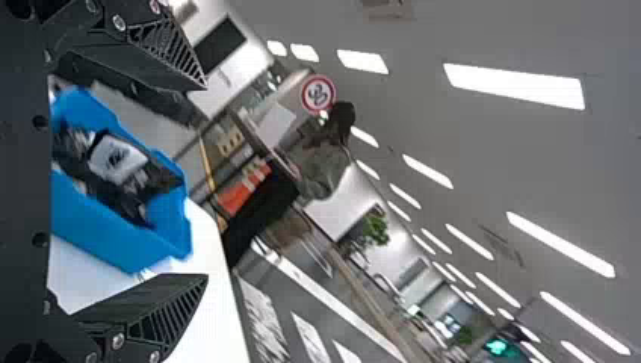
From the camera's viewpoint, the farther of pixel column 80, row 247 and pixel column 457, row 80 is pixel column 457, row 80.
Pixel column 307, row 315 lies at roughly 11.9 ft from the camera.
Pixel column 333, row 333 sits 12.6 ft from the camera.
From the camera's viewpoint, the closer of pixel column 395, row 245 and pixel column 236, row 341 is pixel column 236, row 341.
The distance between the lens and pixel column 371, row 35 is 12.7 ft.
